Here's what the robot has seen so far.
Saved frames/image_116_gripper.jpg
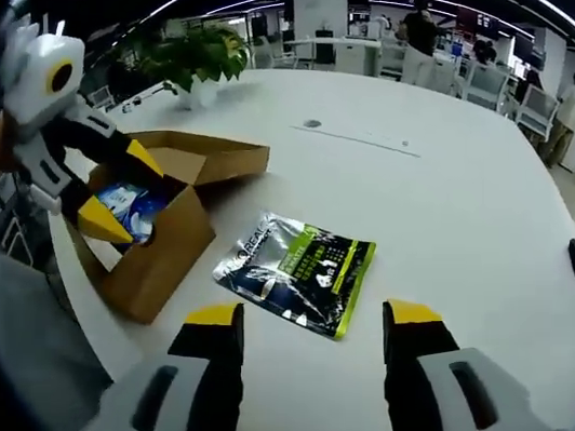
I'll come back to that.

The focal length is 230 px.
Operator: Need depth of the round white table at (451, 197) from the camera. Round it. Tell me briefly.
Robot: It's 30 cm away.
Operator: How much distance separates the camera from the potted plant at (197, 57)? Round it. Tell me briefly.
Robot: Its depth is about 52 cm.
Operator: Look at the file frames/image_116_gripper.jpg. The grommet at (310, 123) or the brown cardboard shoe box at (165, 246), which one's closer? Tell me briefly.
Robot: That would be the brown cardboard shoe box.
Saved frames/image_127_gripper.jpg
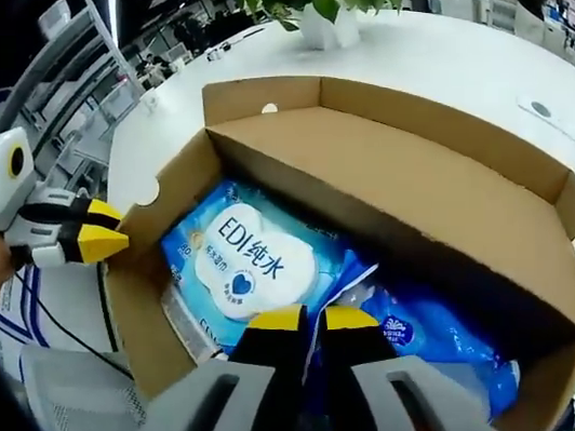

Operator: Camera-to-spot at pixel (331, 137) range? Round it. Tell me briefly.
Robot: Looks like 16 cm.
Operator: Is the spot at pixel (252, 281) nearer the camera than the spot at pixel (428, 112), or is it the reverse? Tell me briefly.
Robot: The spot at pixel (252, 281), by the look of it.
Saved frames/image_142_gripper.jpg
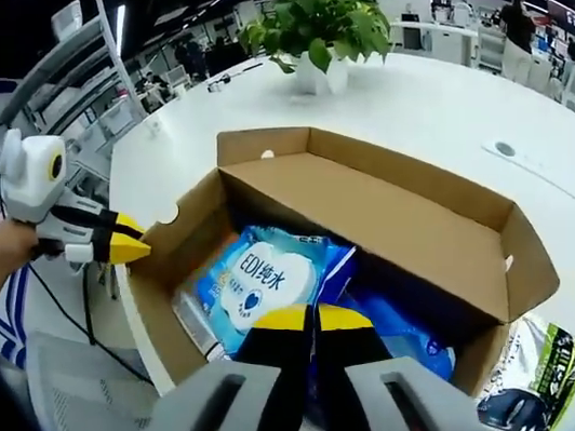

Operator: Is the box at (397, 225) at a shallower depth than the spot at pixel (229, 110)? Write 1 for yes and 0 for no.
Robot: 1
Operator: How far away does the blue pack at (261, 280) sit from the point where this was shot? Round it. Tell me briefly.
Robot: Its depth is about 15 cm.
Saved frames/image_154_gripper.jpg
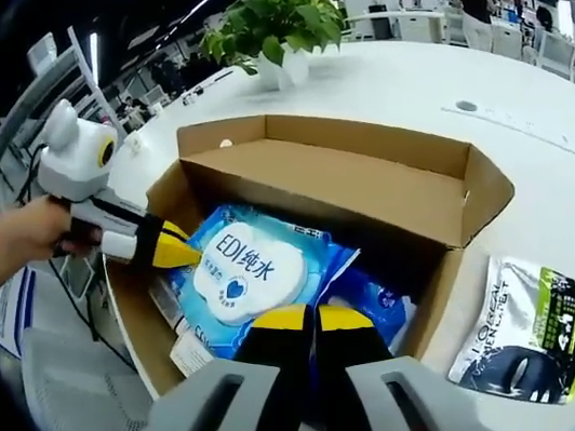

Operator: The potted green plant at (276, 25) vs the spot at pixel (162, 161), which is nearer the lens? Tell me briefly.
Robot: Going with the potted green plant at (276, 25).
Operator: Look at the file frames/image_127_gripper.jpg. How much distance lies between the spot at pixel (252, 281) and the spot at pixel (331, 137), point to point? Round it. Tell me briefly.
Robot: Just about 11 cm.
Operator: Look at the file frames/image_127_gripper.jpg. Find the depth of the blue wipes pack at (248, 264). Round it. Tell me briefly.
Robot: Around 15 cm.
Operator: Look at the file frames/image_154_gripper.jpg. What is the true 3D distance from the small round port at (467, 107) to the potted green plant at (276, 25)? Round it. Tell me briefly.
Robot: 44 cm
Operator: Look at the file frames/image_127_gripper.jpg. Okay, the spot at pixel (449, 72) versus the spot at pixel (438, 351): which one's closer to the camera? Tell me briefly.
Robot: Pretty sure it's the spot at pixel (438, 351).
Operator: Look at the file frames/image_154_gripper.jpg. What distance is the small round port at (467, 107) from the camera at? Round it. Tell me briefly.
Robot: 26 cm or so.
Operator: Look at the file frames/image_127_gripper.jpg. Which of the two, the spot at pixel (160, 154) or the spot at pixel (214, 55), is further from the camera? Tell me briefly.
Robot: The spot at pixel (214, 55) is further away.
